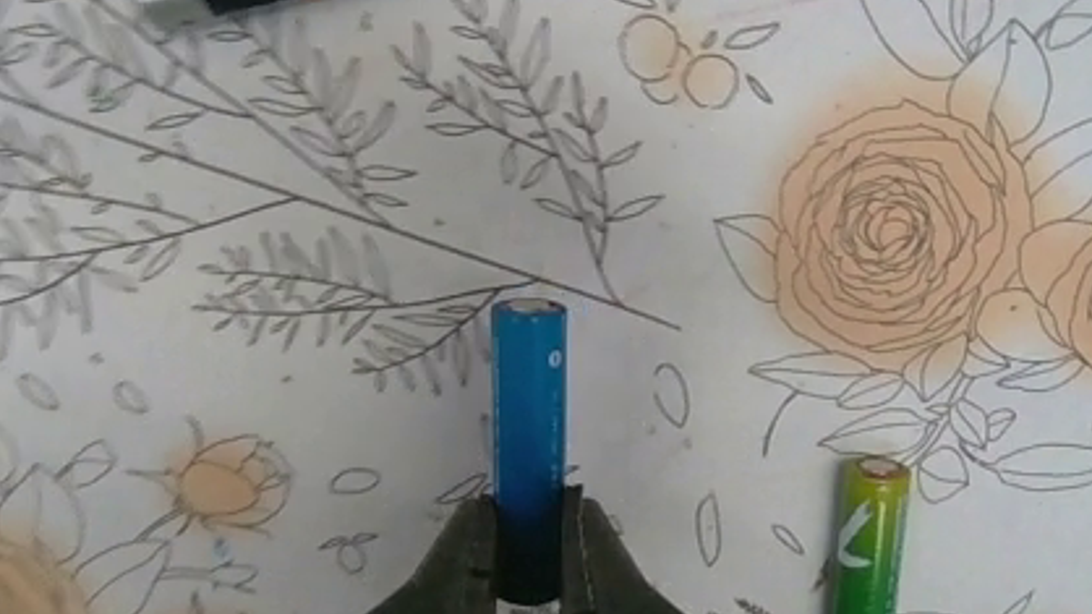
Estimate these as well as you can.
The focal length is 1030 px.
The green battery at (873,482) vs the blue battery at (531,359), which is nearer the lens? the blue battery
